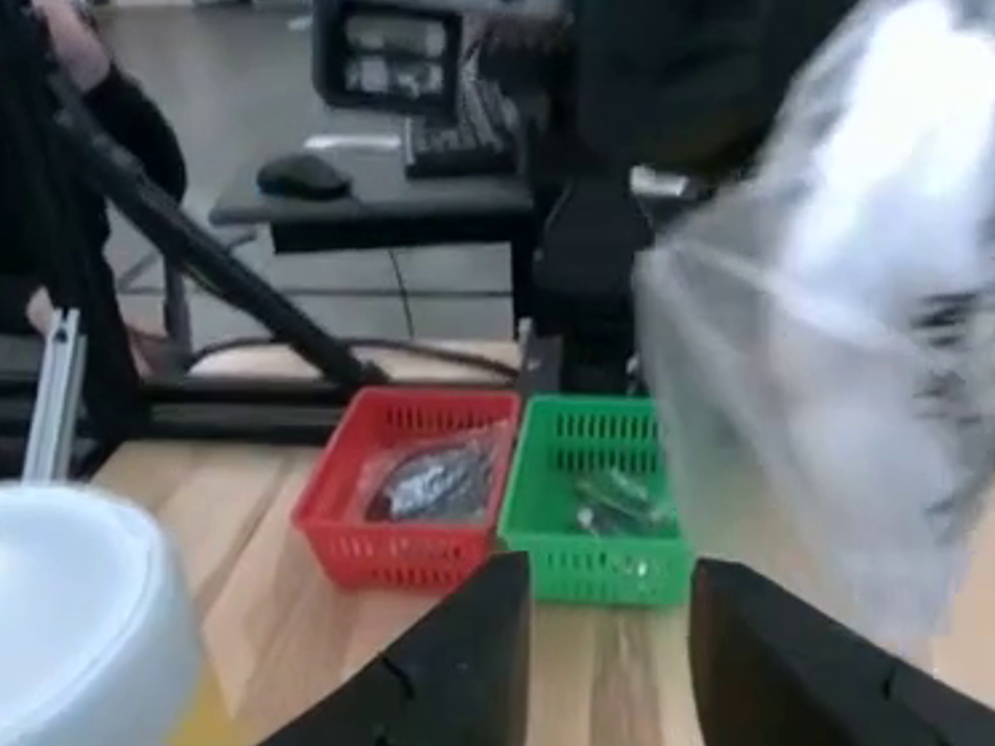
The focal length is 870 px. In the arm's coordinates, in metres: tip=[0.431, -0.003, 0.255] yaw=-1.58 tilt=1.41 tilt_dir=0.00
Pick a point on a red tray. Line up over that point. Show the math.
Red tray: at (375, 554)
Spot straight below the gripper: below the image
Offset right in the image ≈ -0.104 m
Offset up in the image ≈ 0.306 m
Image right, in the arm's axes = (cos(yaw), sin(yaw)) = (cos(-1.58), sin(-1.58)) = (-0.009, -1.000)
Image up, in the arm's axes = (-sin(yaw), cos(yaw)) = (1.000, -0.009)
Move = offset right · image right + offset up · image up = -0.104 · (-0.009, -1.000) + 0.306 · (1.000, -0.009) = (0.307, 0.101) m
New position = tip + move = (0.431, -0.003) + (0.307, 0.101) = (0.738, 0.098) m
Distance to move = √(0.307² + 0.101²) = 0.323 m
Already lined up (within 0.02 m)? 0.323 ≥ 0.02, so no
